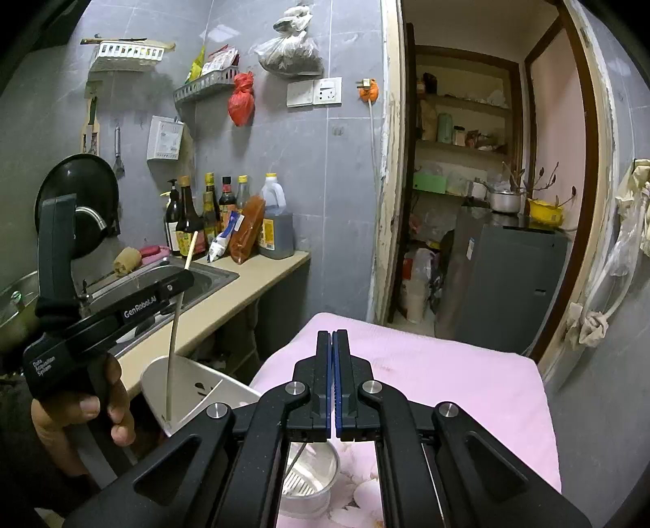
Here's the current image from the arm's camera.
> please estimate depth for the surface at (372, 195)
0.662 m or so.
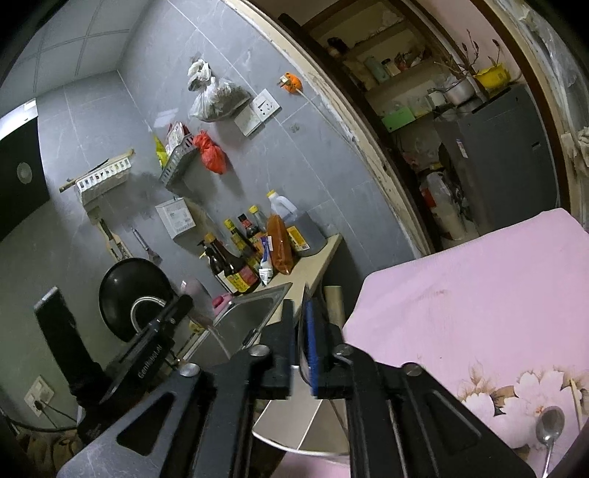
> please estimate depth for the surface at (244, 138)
0.727 m or so.
